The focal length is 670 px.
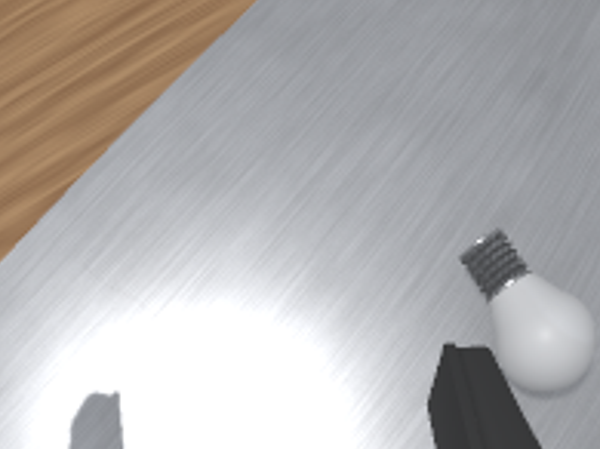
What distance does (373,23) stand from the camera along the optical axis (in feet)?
0.60

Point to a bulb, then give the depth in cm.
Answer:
[530, 318], 12.7 cm

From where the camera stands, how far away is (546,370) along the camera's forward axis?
125 millimetres

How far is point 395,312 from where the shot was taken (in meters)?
0.15

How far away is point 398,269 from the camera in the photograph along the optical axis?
0.15 m

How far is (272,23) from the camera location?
0.18 meters

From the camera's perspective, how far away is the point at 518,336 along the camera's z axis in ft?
0.42

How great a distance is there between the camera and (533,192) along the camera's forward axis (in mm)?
159

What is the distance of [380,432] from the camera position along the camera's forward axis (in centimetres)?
14.0
